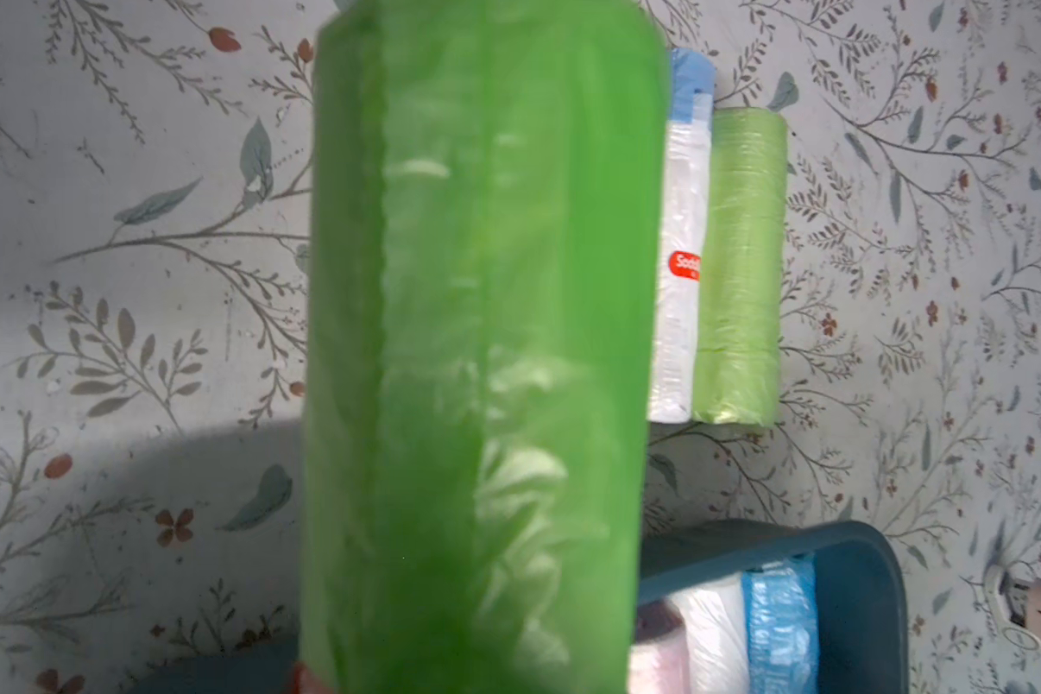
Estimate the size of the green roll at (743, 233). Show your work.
Actual size ≈ 12.8 cm
Edges: (734, 423), (750, 108)
Apparent size = √((750 - 734)² + (423 - 108)²) = 315 px
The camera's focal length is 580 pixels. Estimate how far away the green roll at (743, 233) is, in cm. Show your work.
Distance = focal length × actual size / apparent size = 580 × 12.8 / 315 = 23.6 cm
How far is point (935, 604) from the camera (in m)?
0.42
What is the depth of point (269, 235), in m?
0.20
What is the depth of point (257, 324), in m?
0.20
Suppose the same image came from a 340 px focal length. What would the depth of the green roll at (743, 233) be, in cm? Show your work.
Distance = focal length × actual size / apparent size = 340 × 12.8 / 315 = 13.8 cm
